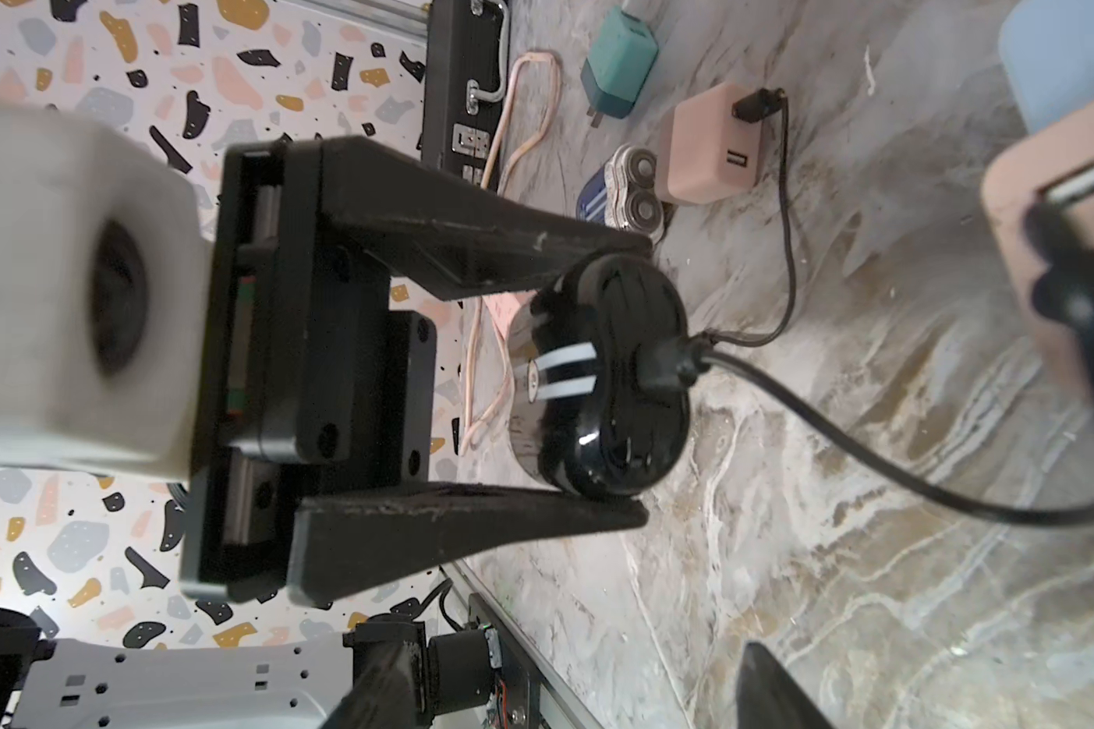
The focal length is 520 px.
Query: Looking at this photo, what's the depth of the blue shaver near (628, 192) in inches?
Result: 11.2 in
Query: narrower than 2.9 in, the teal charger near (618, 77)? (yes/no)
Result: yes
